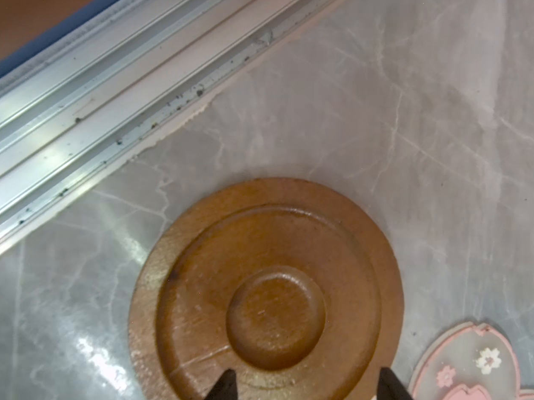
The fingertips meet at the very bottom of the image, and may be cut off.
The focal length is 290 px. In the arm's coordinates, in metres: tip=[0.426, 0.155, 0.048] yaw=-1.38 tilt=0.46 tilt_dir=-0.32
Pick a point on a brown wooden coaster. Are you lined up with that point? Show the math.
Brown wooden coaster: at (265, 313)
Going straight down, the gripper lands at: (290, 345)
Gap right in the image ≈ -0.010 m
Gap up in the image ≈ 0.014 m
Image right, in the arm's axes = (cos(yaw), sin(yaw)) = (cos(-1.38), sin(-1.38)) = (0.190, -0.982)
Image up, in the arm's axes = (-sin(yaw), cos(yaw)) = (0.982, 0.190)
Move = gap right × image right + gap up × image up = -0.010 × (0.190, -0.982) + 0.014 × (0.982, 0.190) = (0.012, 0.012) m
Target = tip + move = (0.426, 0.155) + (0.012, 0.012) = (0.438, 0.167) m
Distance to move = √(0.012² + 0.012²) = 0.017 m
Lined up (within 0.02 m)? 0.017 < 0.02, so yes
